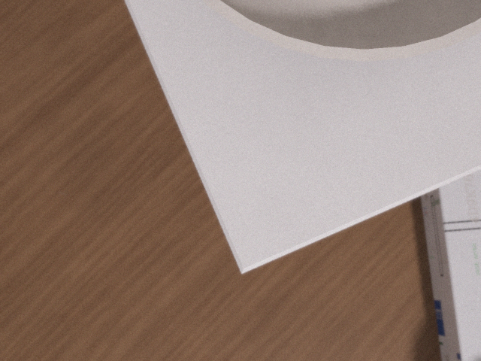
* **the spot at (74, 54) range from camera:** 43 centimeters
* **the spot at (222, 207) camera depth:** 17 centimeters
* **the spot at (449, 268) camera distance:** 37 centimeters
* **the spot at (408, 152) distance to camera:** 17 centimeters
* **farther item, the spot at (263, 75) vs the spot at (325, 358):** the spot at (325, 358)
* **depth reading for the spot at (308, 183):** 17 centimeters
